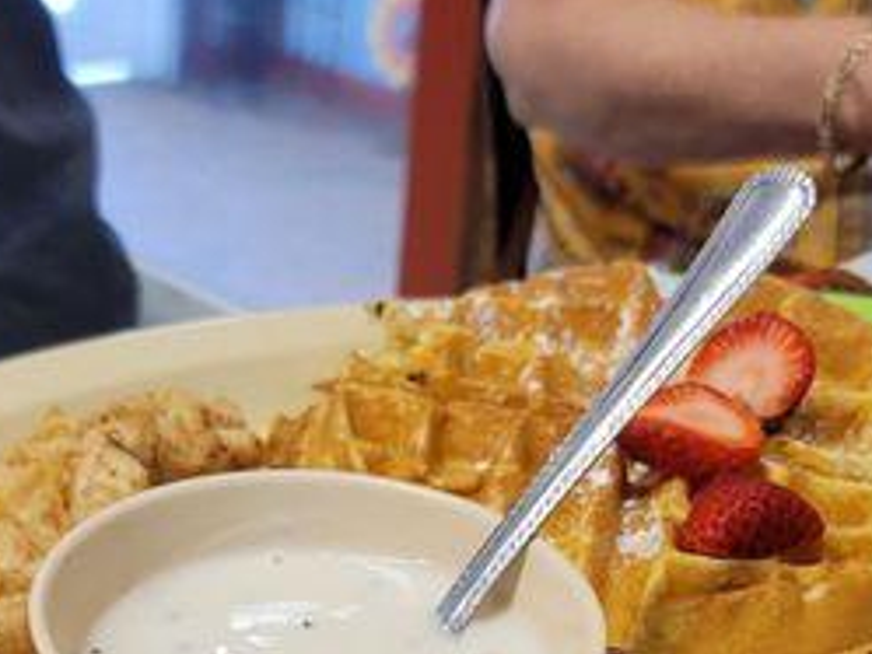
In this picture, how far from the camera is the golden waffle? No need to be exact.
565 mm
